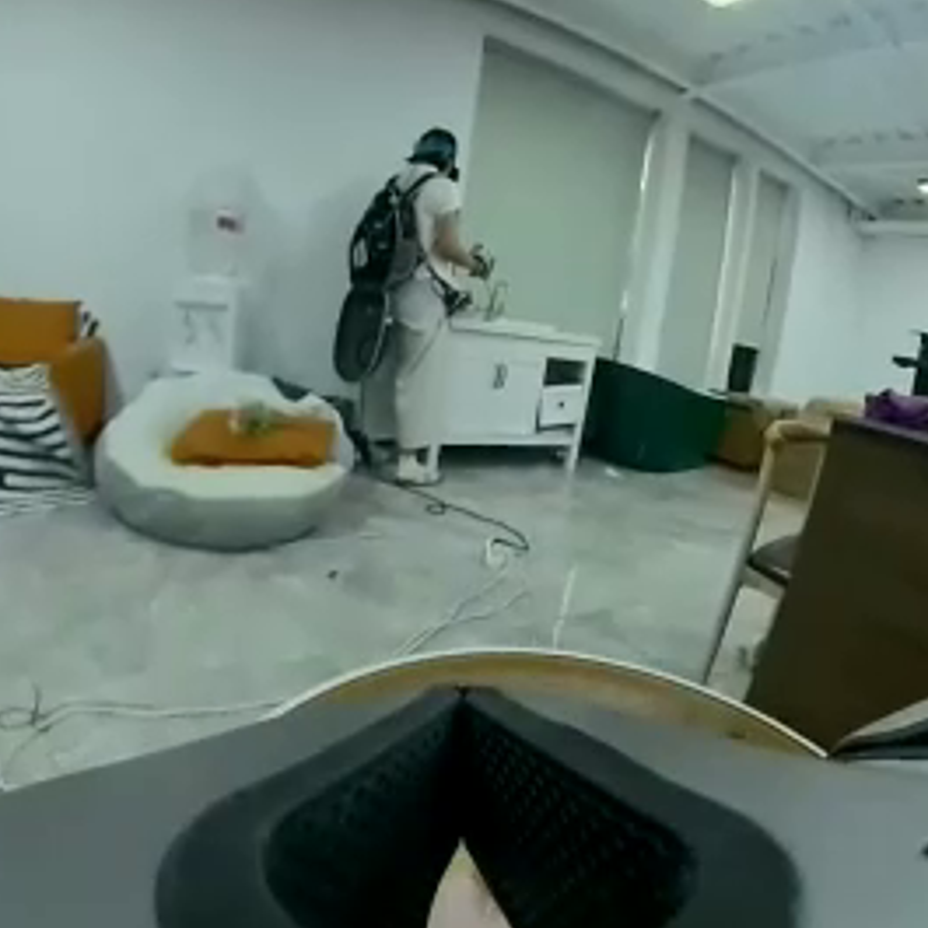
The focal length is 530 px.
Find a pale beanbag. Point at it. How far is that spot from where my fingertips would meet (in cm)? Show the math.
Where the fingertips would meet: pixel (493, 671), depth ≈ 11.0 cm
Pale beanbag: pixel (222, 513), depth ≈ 150.5 cm
Ahead = object depth - fingertip depth = 150.5 - 11.0 = 139.5 cm
Right of the fingertips ≈ -71.6 cm
Down from the fingertips ≈ 20.2 cm
Distance = √(ahead² + right² + down²) = √(139.5² + (-71.6)² + 20.2²) = 158.1 cm
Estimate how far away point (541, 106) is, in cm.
297.4
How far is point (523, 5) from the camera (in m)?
2.493
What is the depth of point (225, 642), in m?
1.119
